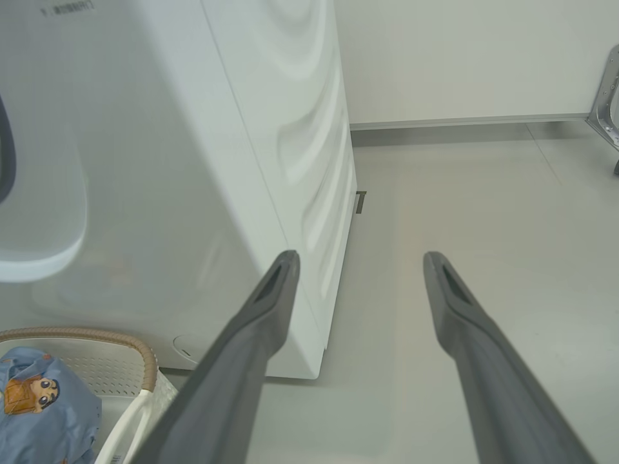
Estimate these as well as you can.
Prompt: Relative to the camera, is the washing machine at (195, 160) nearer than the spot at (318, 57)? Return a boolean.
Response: true

